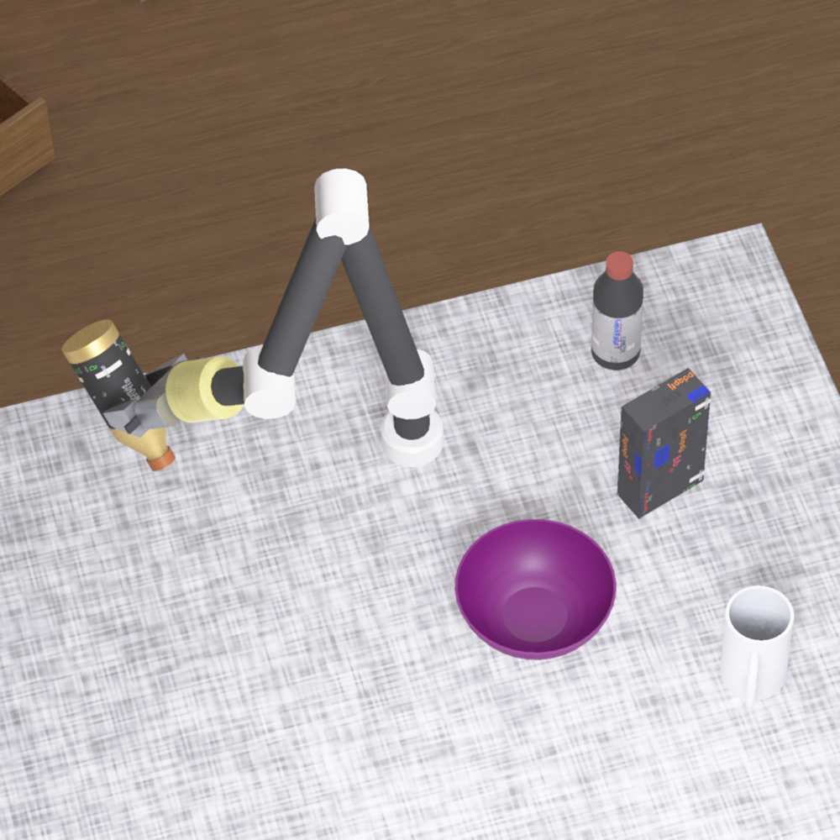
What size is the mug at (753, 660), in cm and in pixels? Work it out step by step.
Actual size ≈ 12.6 cm
Edges: (748, 706), (763, 586)
Apparent size = √((763 - 748)² + (706 - 586)²) = 121 px
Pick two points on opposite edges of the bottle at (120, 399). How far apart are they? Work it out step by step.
Actual size ≈ 6.2 cm
Edges: (100, 412), (149, 383)
Apparent size = √((149 - 100)² + (412 - 383)²) = 57 px
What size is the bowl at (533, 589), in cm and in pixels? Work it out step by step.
Actual size ≈ 17.2 cm
Edges: (454, 589), (616, 589)
Apparent size = 616 - 454 = 162 px
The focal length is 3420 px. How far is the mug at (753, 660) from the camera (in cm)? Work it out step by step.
Distance from the camera = focal length · actual size / apparent size = 3420 · 12.6 / 121 = 356.1 cm
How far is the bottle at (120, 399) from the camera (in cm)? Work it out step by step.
Distance from the camera = focal length · actual size / apparent size = 3420 · 6.2 / 57 = 372.0 cm
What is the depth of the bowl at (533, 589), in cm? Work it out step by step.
Distance from the camera = focal length · actual size / apparent size = 3420 · 17.2 / 162 = 363.1 cm
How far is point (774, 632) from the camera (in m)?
3.62
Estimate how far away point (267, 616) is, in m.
3.69
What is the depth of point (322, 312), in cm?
499.4
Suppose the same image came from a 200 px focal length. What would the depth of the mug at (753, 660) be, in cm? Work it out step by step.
Distance from the camera = focal length · actual size / apparent size = 200 · 12.6 / 121 = 20.8 cm
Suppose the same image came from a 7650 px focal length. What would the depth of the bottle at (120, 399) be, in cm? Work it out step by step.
Distance from the camera = focal length · actual size / apparent size = 7650 · 6.2 / 57 = 832.1 cm
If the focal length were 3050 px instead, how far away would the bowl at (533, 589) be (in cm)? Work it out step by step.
Distance from the camera = focal length · actual size / apparent size = 3050 · 17.2 / 162 = 323.8 cm
